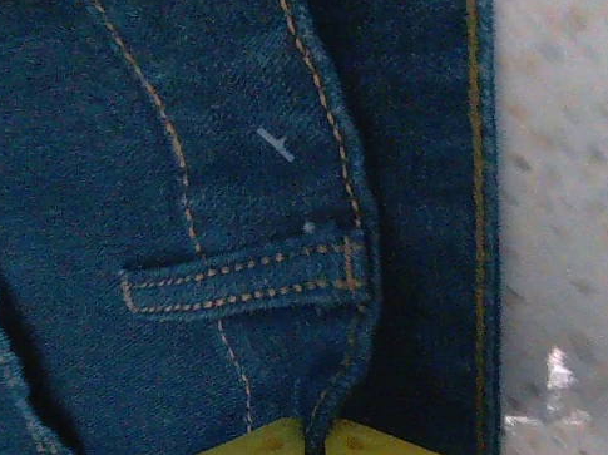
farther from lens, pixel (286, 69) or pixel (18, 149): pixel (18, 149)
range to pixel (208, 74): 0.09 meters
distance camera to pixel (0, 36): 0.11 meters
viewer distance to pixel (345, 291): 0.09 meters
estimated depth of pixel (377, 281): 0.09 meters
